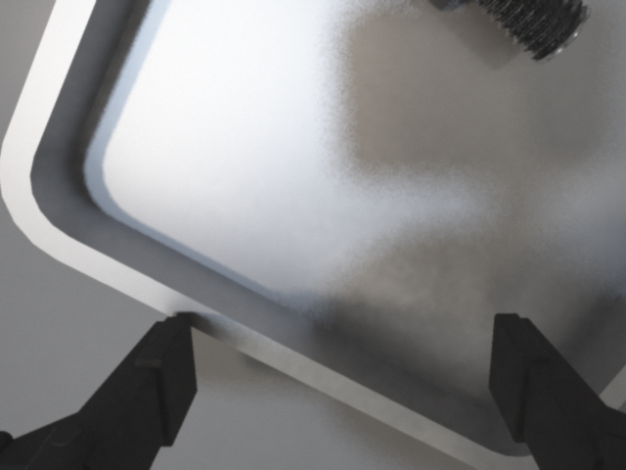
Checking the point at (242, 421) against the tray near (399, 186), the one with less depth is the tray near (399, 186).
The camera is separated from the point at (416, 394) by 15.2 centimeters.
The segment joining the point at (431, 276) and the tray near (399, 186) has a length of 2.9 centimeters.
